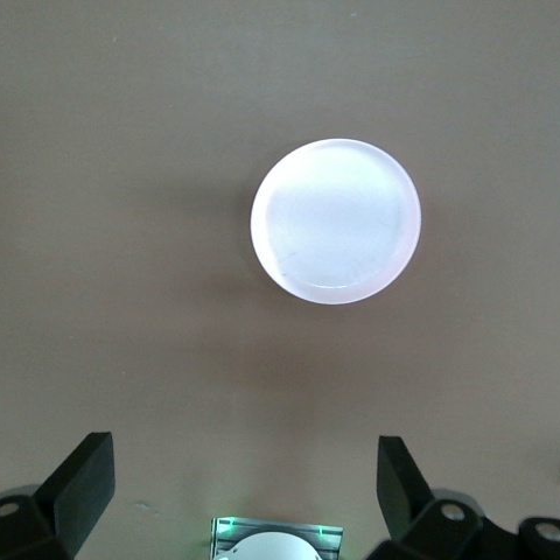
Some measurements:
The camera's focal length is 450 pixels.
In the camera picture, the vertical way to aim at the plate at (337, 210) is up.
The plate lies ahead of the gripper tips, along the gripper axis, by 34.7 centimetres.
Compared with the jaws, the plate is off to the right.
